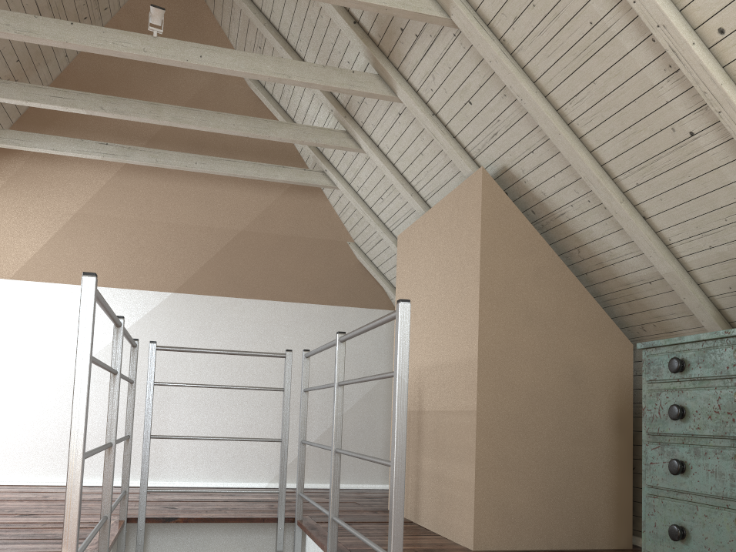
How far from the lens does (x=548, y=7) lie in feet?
7.08

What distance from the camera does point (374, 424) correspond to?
15.7 feet

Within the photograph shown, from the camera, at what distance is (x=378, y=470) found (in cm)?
471

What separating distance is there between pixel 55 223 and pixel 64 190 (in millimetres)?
228

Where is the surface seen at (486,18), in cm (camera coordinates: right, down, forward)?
(40, -85, 238)

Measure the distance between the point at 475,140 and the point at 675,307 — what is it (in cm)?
104

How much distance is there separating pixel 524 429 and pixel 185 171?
8.79 feet

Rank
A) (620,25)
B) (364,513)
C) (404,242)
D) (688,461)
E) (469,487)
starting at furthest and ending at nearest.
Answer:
(404,242)
(364,513)
(469,487)
(620,25)
(688,461)

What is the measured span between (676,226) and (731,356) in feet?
2.37

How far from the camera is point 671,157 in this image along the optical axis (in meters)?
2.17

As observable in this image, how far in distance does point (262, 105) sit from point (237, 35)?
42 centimetres

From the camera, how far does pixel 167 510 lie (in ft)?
10.7

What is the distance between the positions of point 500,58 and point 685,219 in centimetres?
82

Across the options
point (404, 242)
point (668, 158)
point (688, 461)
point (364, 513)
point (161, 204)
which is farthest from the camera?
point (161, 204)

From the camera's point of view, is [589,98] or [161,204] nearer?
[589,98]

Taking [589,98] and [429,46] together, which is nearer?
[589,98]

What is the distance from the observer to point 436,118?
2973mm

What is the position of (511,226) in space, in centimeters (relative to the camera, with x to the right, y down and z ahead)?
(59, -20, 283)

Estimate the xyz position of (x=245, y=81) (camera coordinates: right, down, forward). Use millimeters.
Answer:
(-712, -1120, 4120)

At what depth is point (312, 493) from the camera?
4.28 m

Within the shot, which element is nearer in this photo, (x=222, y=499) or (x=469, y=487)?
(x=469, y=487)

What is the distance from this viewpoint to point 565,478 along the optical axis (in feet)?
8.79

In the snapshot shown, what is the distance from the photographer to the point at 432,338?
10.5ft
